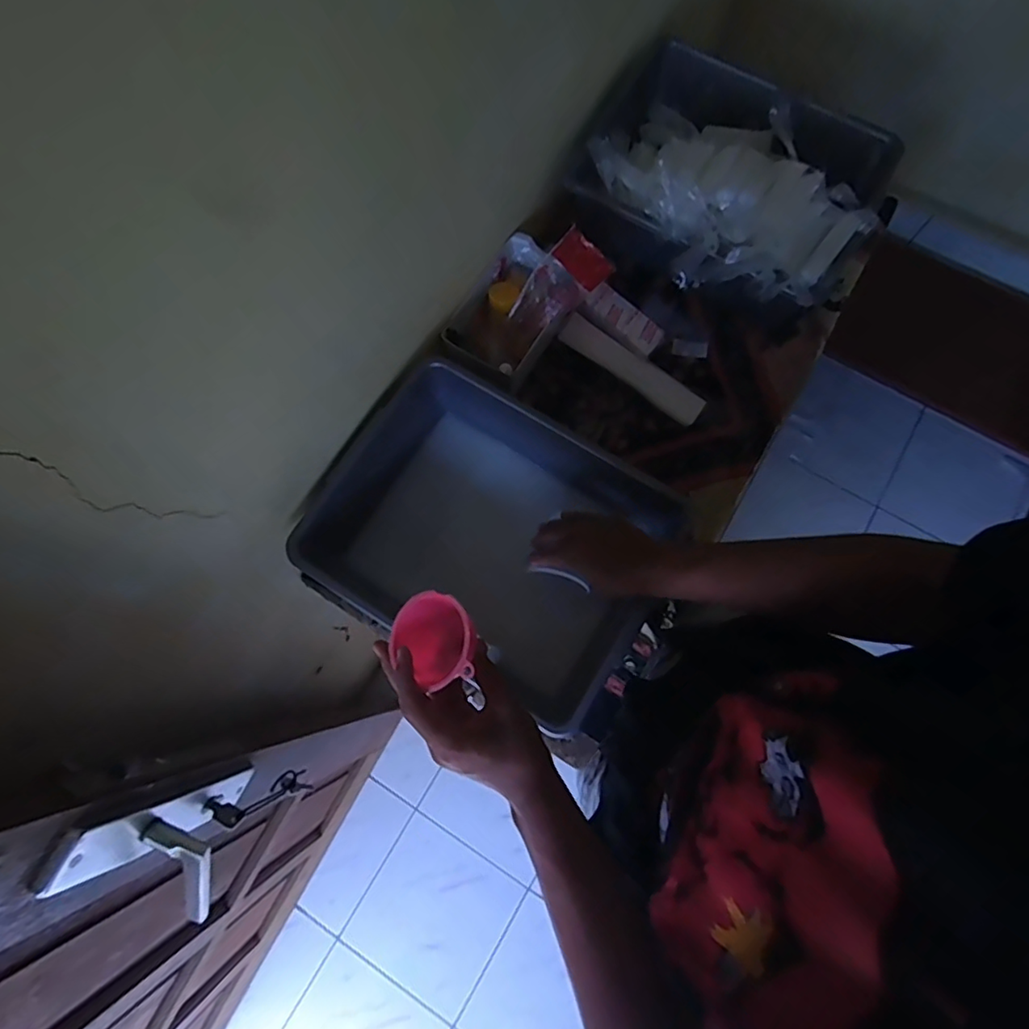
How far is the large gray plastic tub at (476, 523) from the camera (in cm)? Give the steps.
Edges: (341, 459), (637, 635)
Physical size ≈ 42.4 cm
Apparent size = √((637 - 341)² + (635 - 459)²) = 344 px
Focal length ≈ 570 px
Depth = focal length · physical size / apparent size = 570 · 42.4 / 344 = 70.3 cm
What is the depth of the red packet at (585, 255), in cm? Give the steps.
Edges: (563, 236), (605, 282)
Physical size ≈ 7.8 cm
Apparent size = √((605 - 563)² + (282 - 236)²) = 62 px
Depth = focal length · physical size / apparent size = 570 · 7.8 / 62 = 71.7 cm
